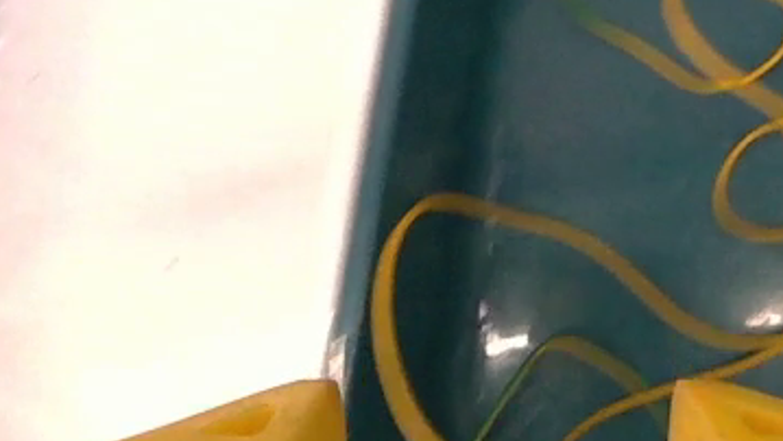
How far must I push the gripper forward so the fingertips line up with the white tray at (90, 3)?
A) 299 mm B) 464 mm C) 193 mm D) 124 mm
C) 193 mm
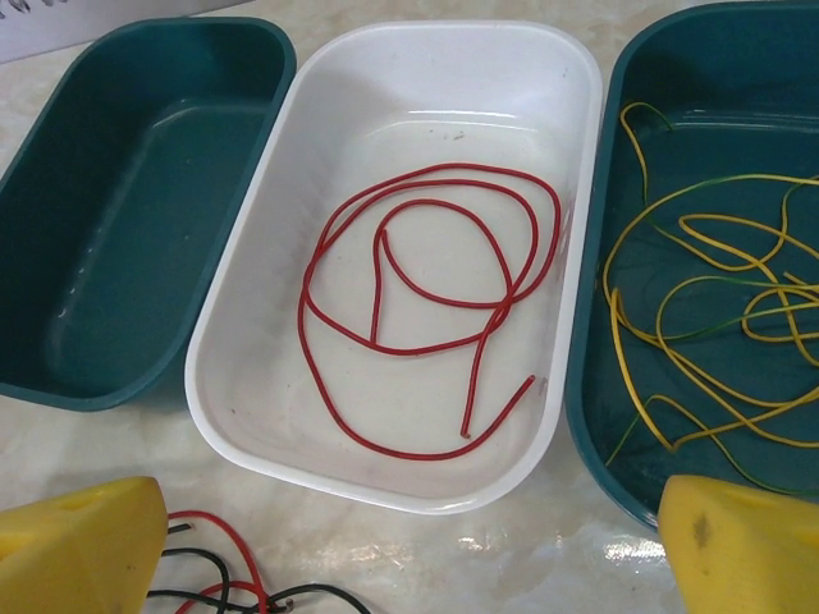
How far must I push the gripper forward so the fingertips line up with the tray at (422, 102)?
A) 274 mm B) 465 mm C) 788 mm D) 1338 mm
A) 274 mm
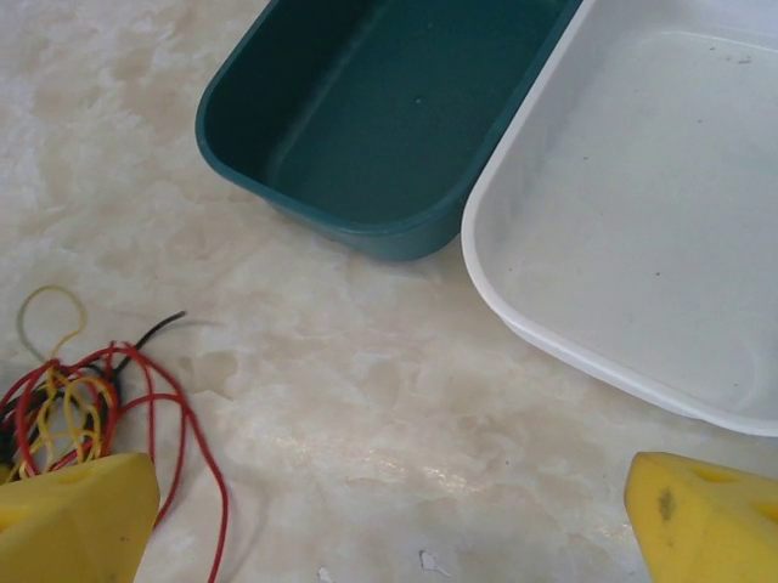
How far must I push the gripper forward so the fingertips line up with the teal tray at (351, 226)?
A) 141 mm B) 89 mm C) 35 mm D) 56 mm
A) 141 mm
